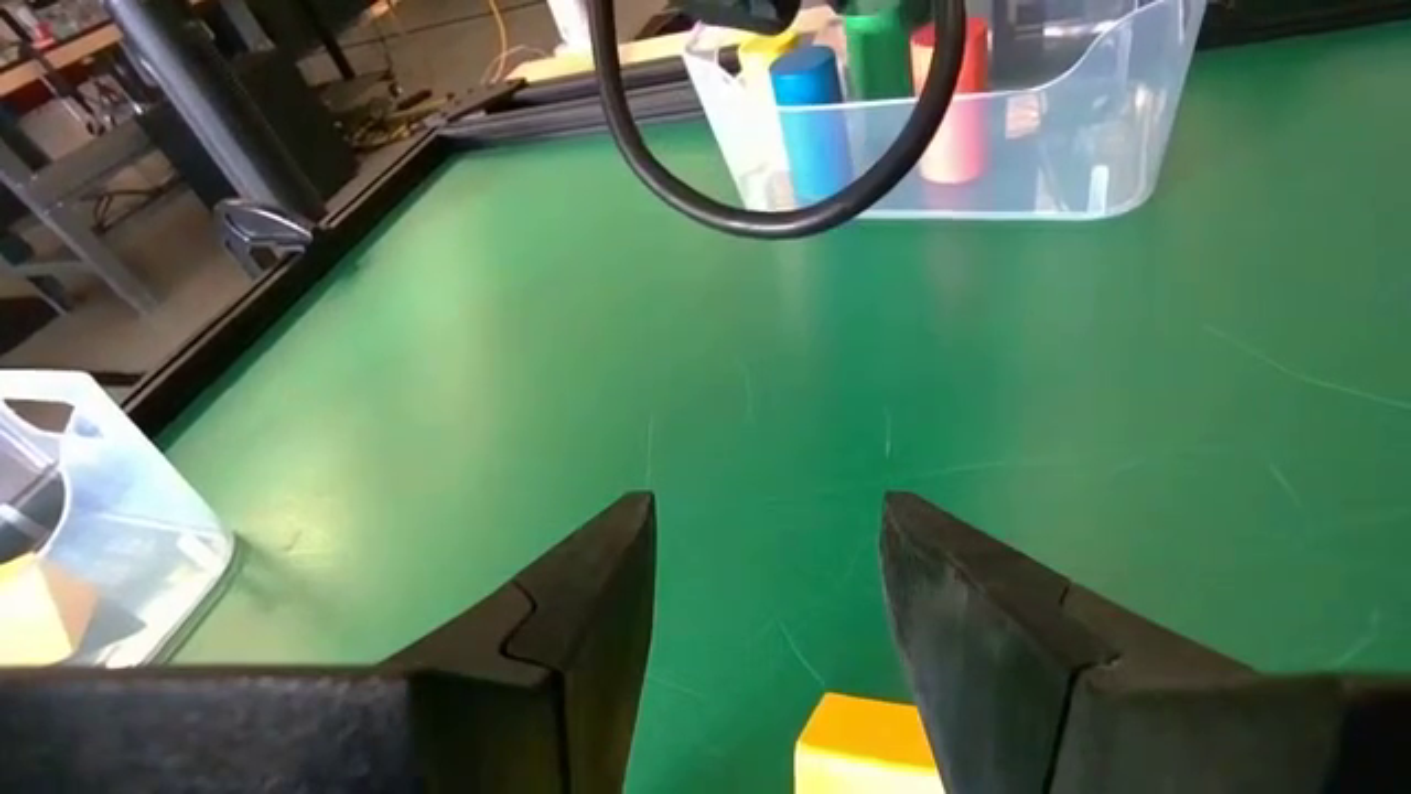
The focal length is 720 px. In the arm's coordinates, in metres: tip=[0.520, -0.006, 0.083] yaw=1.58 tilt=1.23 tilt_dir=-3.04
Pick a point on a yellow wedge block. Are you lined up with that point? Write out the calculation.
Yellow wedge block: pixel (869, 739)
Going straight down, the gripper lands at: (844, 727)
Gap right in the image ≈ 0.005 m
Gap up in the image ≈ -0.003 m
Image right, in the arm's axes = (cos(yaw), sin(yaw)) = (cos(1.58), sin(1.58)) = (-0.009, 1.000)
Image up, in the arm's axes = (-sin(yaw), cos(yaw)) = (-1.000, -0.009)
Move = gap right * image right + gap up * image up = 0.005 * (-0.009, 1.000) + (-0.003) * (-1.000, -0.009) = (0.003, 0.005) m
Goal = tip + move = (0.520, -0.006) + (0.003, 0.005) = (0.523, -0.001) m
Distance to move = sqrt(0.003^2 + 0.005^2) = 0.006 m
Lined up (within 0.02 m)? 0.006 < 0.02, so yes
